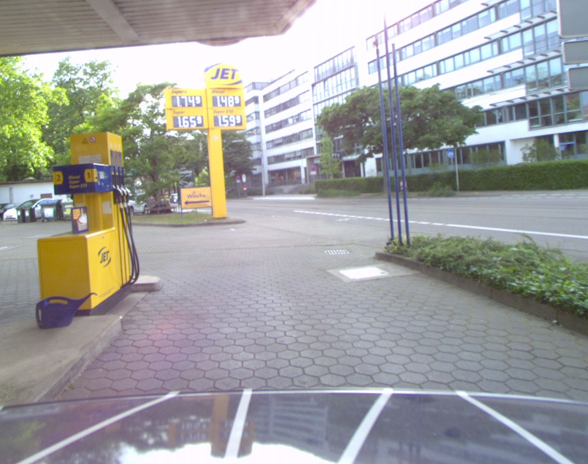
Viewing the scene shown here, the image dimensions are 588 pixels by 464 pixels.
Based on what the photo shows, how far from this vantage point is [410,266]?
7775 mm

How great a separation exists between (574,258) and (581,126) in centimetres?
3090

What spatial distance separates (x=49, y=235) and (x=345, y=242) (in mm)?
14170

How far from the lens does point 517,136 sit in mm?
38034

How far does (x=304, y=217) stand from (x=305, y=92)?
49918mm

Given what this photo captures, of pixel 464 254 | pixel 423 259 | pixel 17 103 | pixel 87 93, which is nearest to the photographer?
pixel 464 254

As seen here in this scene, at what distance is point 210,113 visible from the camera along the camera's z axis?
1993 cm

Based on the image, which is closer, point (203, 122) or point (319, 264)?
point (319, 264)

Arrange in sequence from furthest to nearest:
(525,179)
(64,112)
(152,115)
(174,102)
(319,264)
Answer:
(64,112)
(525,179)
(152,115)
(174,102)
(319,264)

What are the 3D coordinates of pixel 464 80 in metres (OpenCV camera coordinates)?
(16.52, -15.09, 41.54)

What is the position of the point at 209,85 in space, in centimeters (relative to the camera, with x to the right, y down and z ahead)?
(-431, -731, 1973)

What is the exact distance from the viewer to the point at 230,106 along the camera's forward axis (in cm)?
2030

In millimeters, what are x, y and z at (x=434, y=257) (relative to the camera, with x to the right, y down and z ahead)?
(2328, 391, 7482)

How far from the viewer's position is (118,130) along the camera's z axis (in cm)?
2485

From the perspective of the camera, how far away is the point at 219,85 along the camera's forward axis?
19.8 meters

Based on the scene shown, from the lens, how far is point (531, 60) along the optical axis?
117 ft

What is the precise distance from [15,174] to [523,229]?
2671 inches

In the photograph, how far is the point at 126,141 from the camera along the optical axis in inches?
922

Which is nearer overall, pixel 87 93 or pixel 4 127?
pixel 4 127

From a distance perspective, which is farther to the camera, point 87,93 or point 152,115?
point 87,93

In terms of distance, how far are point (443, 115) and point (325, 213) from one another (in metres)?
14.4

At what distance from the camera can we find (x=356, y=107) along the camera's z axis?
33.8 metres

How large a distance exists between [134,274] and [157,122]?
2401cm
